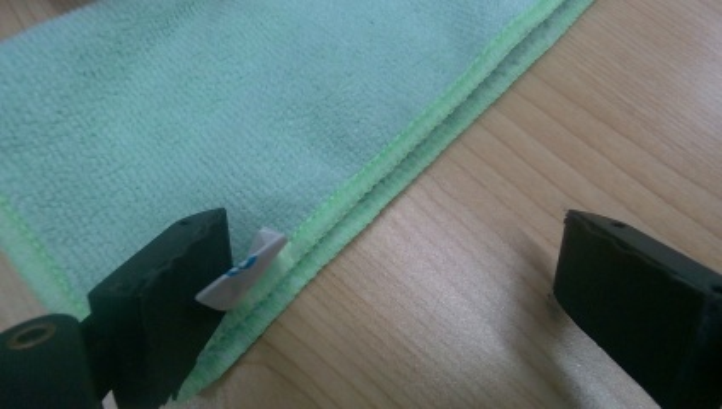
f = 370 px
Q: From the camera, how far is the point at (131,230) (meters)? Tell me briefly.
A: The camera is separated from the point at (131,230) by 0.102 m.
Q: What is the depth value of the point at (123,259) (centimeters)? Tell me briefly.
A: The z-distance from the camera to the point at (123,259) is 9.3 cm.
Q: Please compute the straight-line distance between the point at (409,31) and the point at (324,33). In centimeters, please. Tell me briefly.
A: Straight-line distance, the point at (409,31) to the point at (324,33): 3.0 cm.
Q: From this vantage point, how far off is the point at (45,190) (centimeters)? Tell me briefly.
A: The point at (45,190) lies at roughly 11.2 cm from the camera.
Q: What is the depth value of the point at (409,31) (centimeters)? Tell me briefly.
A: The distance between the lens and the point at (409,31) is 13.1 cm.
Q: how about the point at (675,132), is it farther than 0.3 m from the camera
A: no
